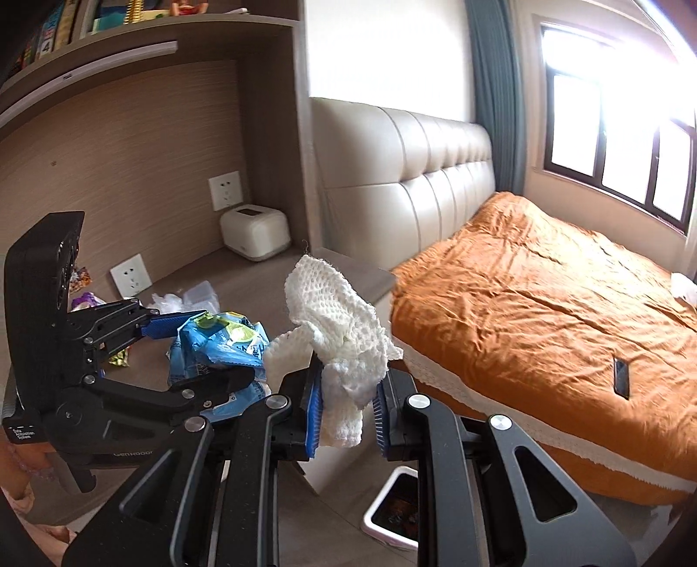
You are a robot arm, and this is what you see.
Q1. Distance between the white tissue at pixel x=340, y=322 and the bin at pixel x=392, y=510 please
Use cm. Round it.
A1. approx 91 centimeters

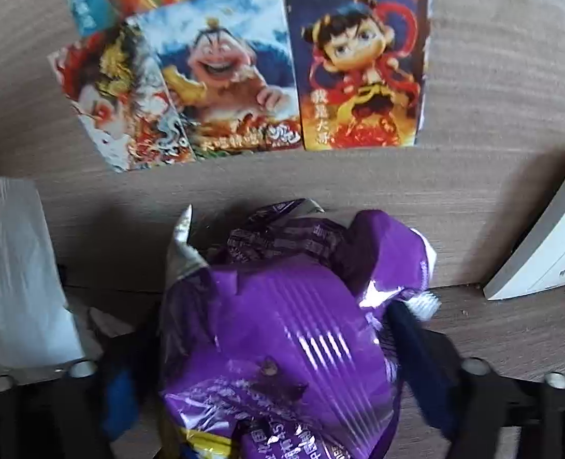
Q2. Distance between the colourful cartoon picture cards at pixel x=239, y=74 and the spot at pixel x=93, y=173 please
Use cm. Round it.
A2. approx 5 centimeters

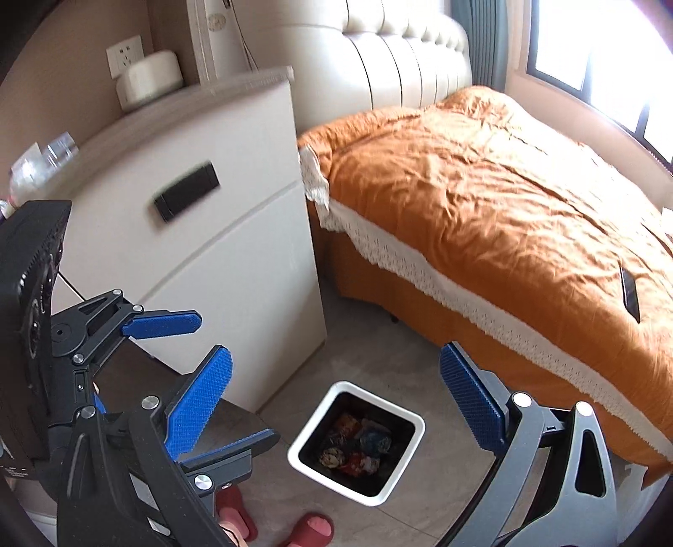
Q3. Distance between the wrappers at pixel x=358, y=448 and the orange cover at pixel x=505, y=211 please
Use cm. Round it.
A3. approx 70 centimeters

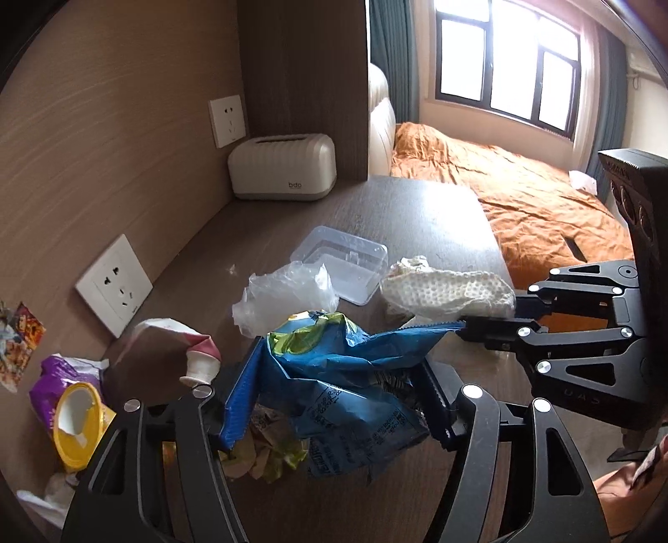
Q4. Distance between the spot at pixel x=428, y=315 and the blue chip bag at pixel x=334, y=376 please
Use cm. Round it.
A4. approx 8 centimeters

